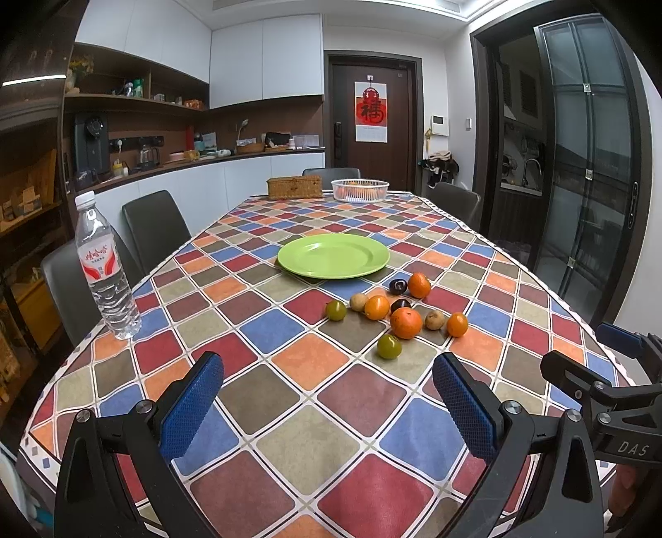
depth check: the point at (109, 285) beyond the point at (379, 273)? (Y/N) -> N
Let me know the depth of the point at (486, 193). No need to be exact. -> 1.78 m
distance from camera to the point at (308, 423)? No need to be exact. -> 0.21 m
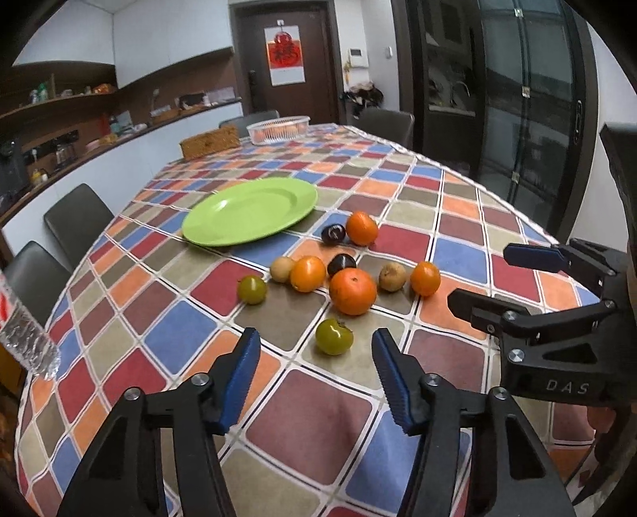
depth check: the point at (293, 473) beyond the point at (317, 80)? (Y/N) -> N
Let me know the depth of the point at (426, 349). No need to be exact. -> 0.18 m
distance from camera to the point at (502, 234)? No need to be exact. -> 0.28 m
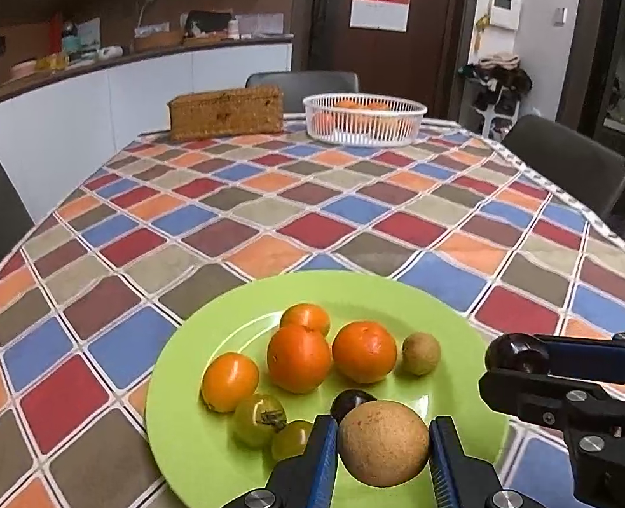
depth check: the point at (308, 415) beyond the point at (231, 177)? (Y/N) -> N
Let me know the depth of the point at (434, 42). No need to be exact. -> 2.07 m
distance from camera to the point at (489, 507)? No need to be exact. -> 0.06 m
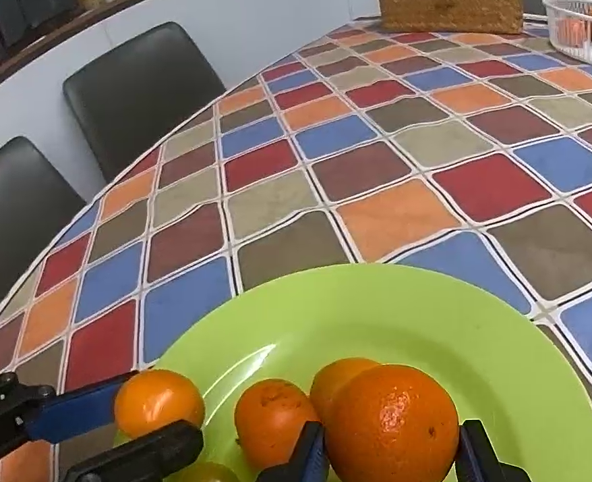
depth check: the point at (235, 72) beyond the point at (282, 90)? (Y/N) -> Y
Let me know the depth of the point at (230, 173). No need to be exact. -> 0.39 m
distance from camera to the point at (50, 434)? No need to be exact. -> 0.13 m
